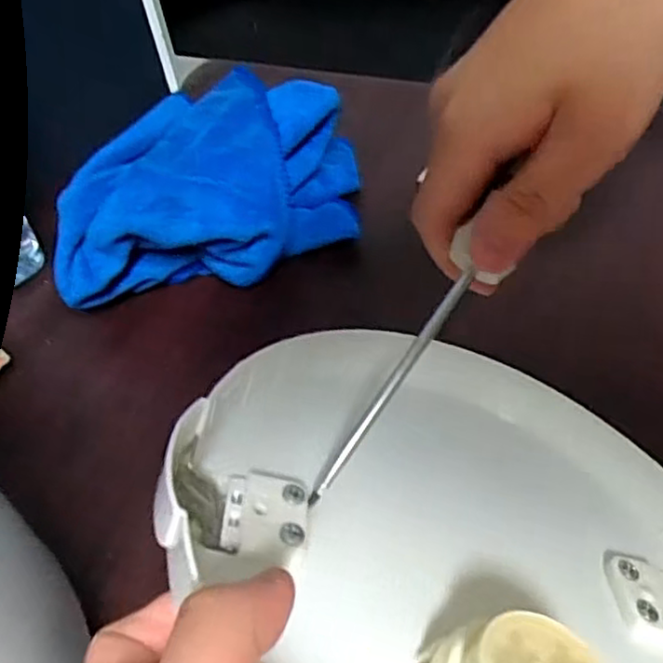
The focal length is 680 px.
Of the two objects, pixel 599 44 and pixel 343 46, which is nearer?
pixel 599 44

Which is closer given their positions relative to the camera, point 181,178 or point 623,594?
point 623,594

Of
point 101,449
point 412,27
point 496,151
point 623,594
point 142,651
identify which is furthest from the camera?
point 412,27

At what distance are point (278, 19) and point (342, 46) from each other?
0.598 ft

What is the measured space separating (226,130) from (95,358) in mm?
158

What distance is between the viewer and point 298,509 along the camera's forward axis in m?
0.220

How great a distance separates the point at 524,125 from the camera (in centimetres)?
20.5

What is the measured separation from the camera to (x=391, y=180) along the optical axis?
0.512 m

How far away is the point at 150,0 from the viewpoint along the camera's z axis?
1.946 ft

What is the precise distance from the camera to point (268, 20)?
1.783m

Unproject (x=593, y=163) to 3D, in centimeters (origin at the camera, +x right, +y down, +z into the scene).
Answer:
(8.0, -5.1, 20.7)

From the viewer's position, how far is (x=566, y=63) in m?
0.197

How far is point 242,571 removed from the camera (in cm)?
20.0

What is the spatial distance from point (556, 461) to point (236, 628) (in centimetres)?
20.1

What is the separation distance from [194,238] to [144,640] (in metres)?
0.238

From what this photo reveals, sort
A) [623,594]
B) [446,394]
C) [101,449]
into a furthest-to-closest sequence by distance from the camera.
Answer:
1. [101,449]
2. [446,394]
3. [623,594]

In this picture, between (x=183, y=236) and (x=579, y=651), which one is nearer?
(x=579, y=651)

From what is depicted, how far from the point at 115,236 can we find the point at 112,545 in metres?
0.161

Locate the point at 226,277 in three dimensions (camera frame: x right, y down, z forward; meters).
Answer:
(-0.065, -0.033, 0.421)

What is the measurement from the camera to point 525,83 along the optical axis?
0.655 feet

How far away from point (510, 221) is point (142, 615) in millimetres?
162

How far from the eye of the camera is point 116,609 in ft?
0.942

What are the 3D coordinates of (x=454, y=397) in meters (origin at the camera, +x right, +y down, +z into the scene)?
(0.057, 0.030, 0.310)
